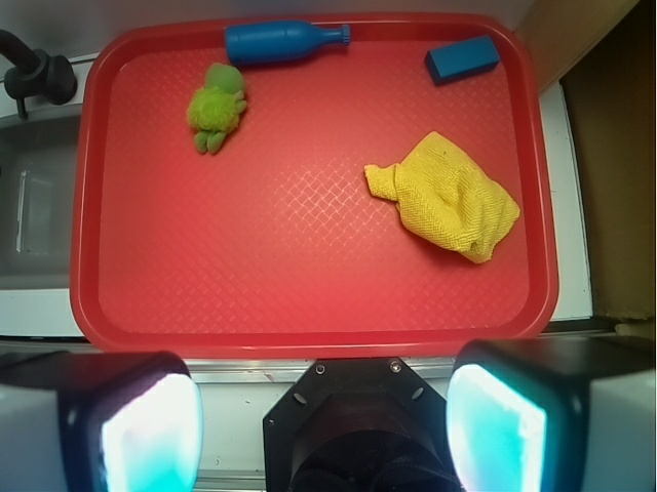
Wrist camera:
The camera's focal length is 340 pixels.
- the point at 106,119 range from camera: 34 centimeters
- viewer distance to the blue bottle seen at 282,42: 32 centimeters
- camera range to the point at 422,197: 30 centimeters
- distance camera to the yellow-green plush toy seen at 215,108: 31 centimeters
